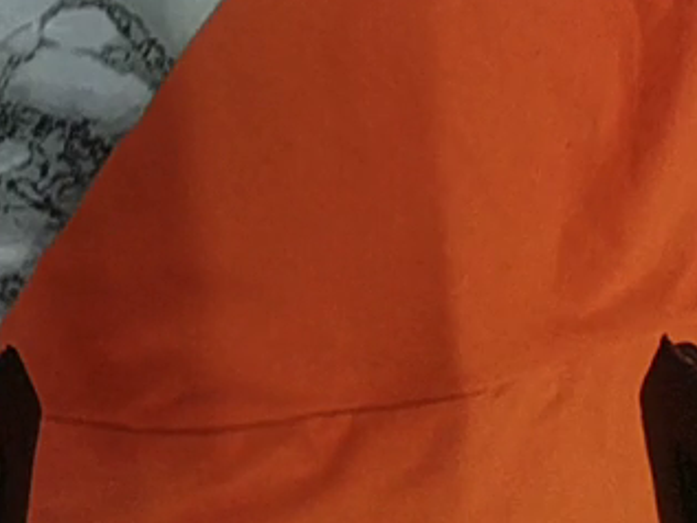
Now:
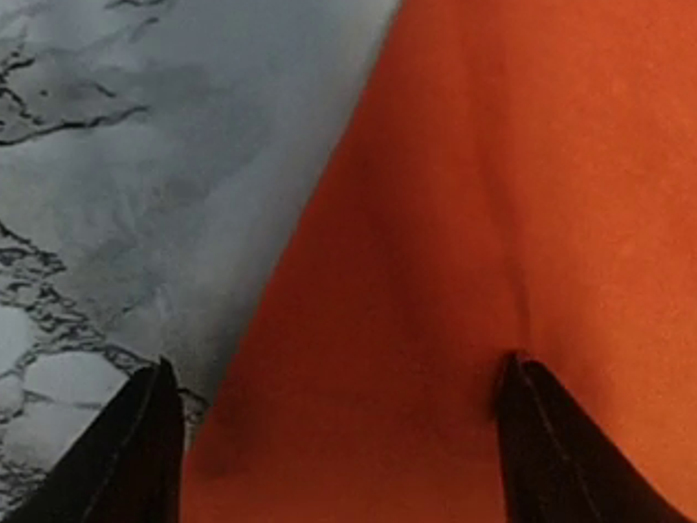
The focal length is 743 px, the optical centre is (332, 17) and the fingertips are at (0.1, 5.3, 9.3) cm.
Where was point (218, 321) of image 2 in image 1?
out of view
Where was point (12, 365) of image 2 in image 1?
[37, 17]
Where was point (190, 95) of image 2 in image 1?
out of view
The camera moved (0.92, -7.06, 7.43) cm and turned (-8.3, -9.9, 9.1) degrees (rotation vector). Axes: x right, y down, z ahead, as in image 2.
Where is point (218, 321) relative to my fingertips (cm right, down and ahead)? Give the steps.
In image 1: out of view, so can't triangulate
Depth by eye ≈ 9.8 cm
Right of the camera ≈ -1.6 cm
Down from the camera ≈ 4.3 cm
From the fingertips = (right, down, depth) − fingertips = (-1.6, 4.3, 9.8) − (0.1, 5.3, 9.3) = (-1.7, -1.0, 0.5) cm
Is that point where the fingertips would close? maybe
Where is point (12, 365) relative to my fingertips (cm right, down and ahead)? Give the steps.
In image 1: (37, 17)
Lens distortion: too large to triangulate
Depth by eye ≈ 10.0 cm
Right of the camera ≈ -5.0 cm
Down from the camera ≈ 5.5 cm
From the fingertips = (right, down, depth) − fingertips = (-5.0, 5.5, 10.0) − (0.1, 5.3, 9.3) = (-5.1, 0.2, 0.7) cm
Is that point where the fingertips would close? no
